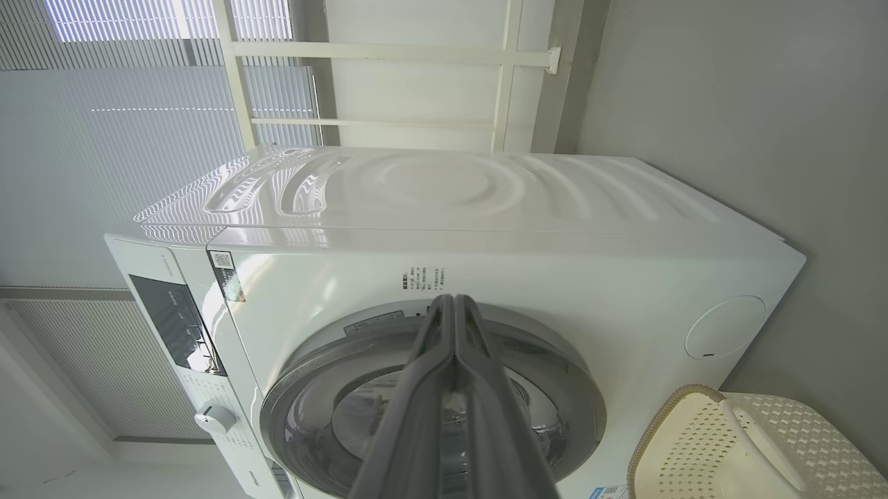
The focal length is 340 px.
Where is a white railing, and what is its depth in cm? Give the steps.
Pixel: (507, 57)
Opposite edges: (227, 75), (513, 75)
Size in the image = 513 - 227 = 286 px
Physical size ~ 82.8 cm
Distance = focal length * physical size / size in the image = 340 * 82.8 / 286 = 98.4 cm
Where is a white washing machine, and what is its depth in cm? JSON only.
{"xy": [288, 264], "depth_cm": 34.9}
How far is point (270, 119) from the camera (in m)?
1.066
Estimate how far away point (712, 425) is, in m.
0.473
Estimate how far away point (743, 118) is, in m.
0.487
